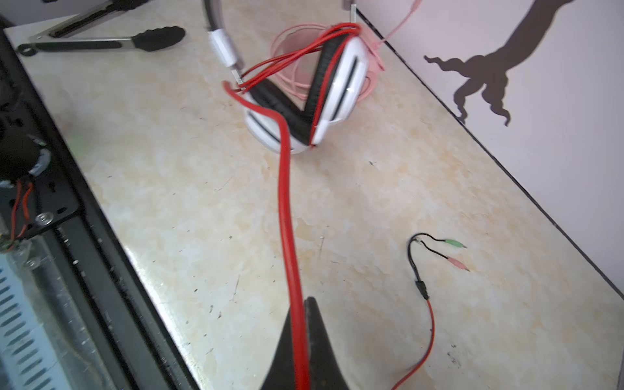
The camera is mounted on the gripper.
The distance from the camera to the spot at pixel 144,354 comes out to 10.3 in.
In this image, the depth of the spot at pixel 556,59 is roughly 16.7 in.
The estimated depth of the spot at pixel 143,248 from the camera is 11.8 in.
